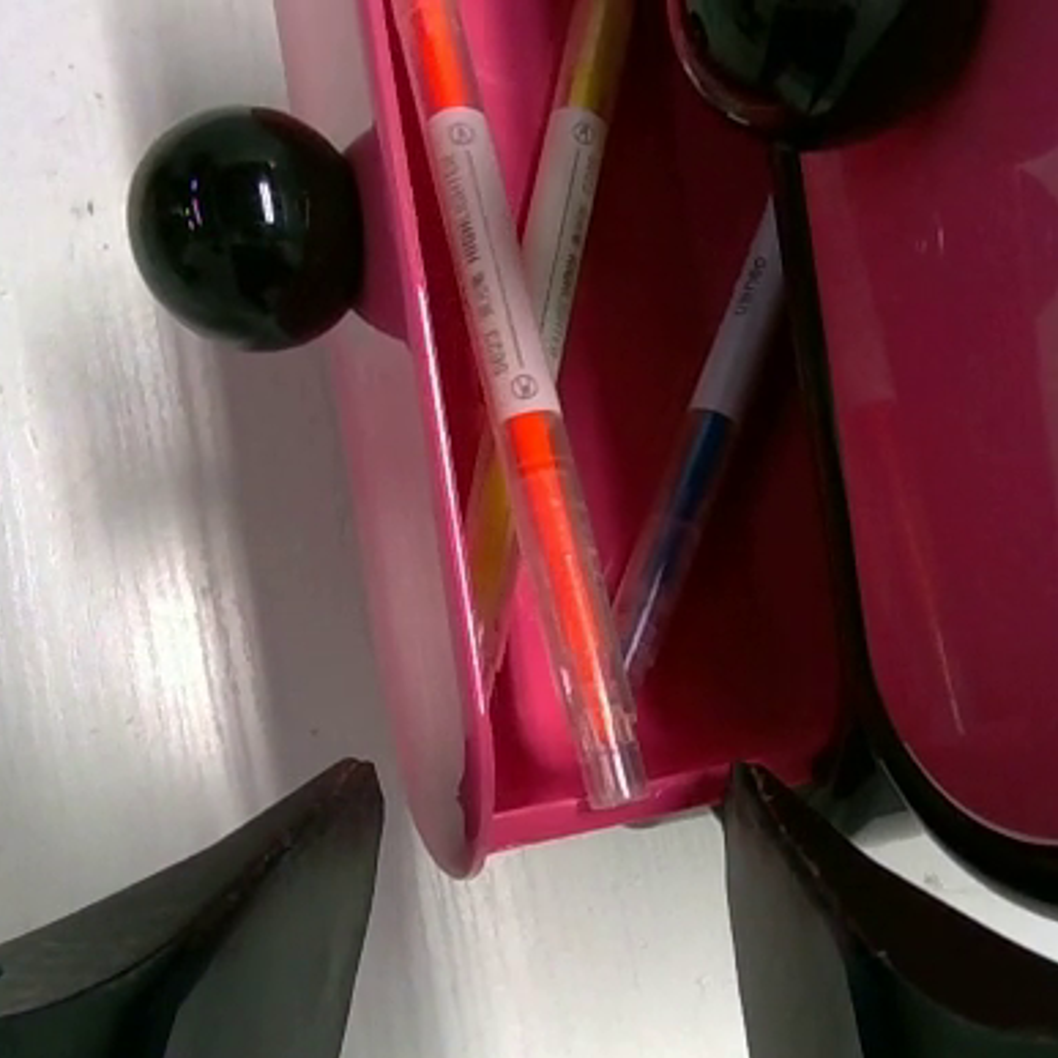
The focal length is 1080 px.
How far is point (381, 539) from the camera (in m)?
0.151
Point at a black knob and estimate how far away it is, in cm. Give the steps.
Location: (244, 214)
Opposite edges: (246, 110), (246, 345)
Size in pixels = 345 - 110 = 235 px
Real size ~ 2.8 cm
Depth = focal length * real size / size in pixels = 1080 * 2.8 / 235 = 12.9 cm
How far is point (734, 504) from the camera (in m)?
0.181
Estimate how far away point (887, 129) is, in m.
0.111
